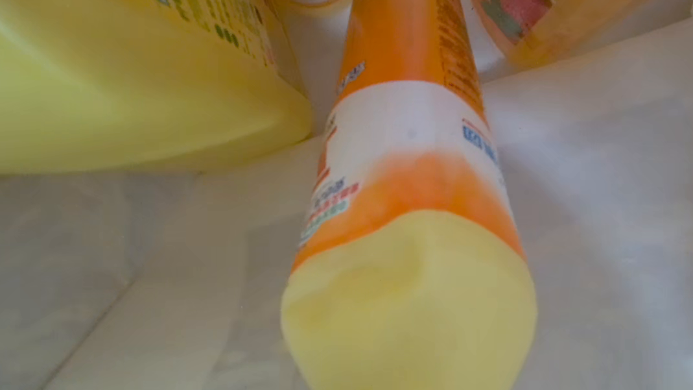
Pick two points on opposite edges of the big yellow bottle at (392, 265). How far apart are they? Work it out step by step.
Real span ≈ 5.1 cm
Edges: (294, 265), (526, 265)
Apparent span = 526 - 294 = 232 px
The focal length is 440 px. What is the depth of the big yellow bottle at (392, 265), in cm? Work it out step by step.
Depth = focal length × real span / apparent span = 440 × 5.1 / 232 = 9.7 cm
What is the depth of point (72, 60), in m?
0.086
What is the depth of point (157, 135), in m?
0.128
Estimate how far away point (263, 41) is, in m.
0.170
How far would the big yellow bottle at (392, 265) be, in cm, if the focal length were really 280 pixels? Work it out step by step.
Depth = focal length × real span / apparent span = 280 × 5.1 / 232 = 6.2 cm
